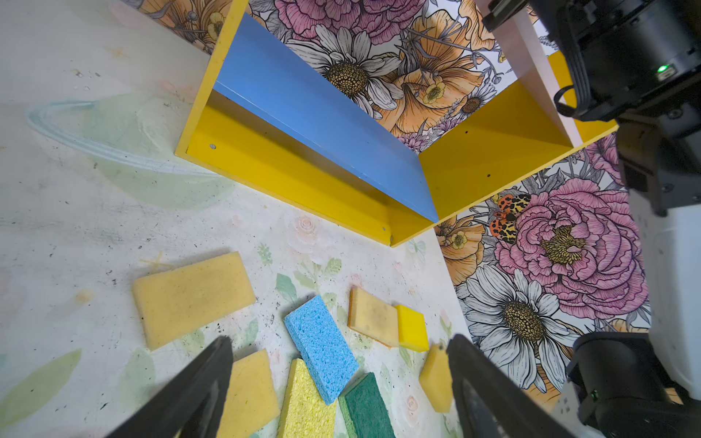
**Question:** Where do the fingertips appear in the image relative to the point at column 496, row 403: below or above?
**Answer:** The fingertips appear above the point at column 496, row 403 in the image.

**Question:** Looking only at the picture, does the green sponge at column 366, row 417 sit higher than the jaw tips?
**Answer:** No.

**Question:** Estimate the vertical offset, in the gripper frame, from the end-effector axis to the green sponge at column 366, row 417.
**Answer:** Move the gripper 13 inches down.

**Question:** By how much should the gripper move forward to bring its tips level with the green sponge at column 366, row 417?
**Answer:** Something like 5 inches.

